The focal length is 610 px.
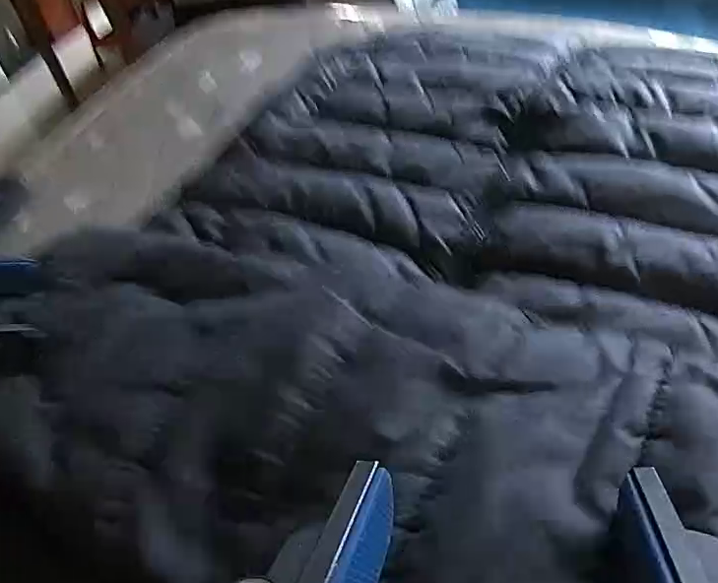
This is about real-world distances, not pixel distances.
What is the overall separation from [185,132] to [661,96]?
0.426m

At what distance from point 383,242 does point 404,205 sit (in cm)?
2.3

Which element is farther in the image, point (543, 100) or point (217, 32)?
point (217, 32)

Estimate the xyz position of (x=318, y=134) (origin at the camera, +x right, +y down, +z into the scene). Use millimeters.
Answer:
(-28, -98, 372)

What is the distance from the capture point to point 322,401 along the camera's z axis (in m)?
0.171

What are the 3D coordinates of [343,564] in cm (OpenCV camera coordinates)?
(-0.4, 4.2, 8.8)

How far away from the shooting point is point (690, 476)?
0.416 ft

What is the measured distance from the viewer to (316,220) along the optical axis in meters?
0.320

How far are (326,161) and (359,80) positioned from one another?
9.1 cm

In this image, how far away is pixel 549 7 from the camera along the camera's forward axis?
124.0cm

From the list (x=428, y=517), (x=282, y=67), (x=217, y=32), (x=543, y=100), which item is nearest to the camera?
(x=428, y=517)

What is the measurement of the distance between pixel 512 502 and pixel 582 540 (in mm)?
19

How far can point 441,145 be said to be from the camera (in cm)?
33.3

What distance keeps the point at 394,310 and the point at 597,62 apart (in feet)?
0.903

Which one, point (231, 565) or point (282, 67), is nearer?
point (231, 565)

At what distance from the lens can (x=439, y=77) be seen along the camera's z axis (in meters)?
0.389

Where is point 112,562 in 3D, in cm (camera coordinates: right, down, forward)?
(-7.6, 7.6, 15.4)

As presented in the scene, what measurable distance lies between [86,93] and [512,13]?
2306mm

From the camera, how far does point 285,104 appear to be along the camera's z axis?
0.412m

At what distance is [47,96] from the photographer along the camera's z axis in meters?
3.000

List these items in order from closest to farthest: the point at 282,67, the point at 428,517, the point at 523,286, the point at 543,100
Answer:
the point at 428,517 → the point at 523,286 → the point at 543,100 → the point at 282,67

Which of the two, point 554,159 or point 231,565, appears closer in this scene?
point 231,565

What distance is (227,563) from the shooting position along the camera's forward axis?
5.79 inches
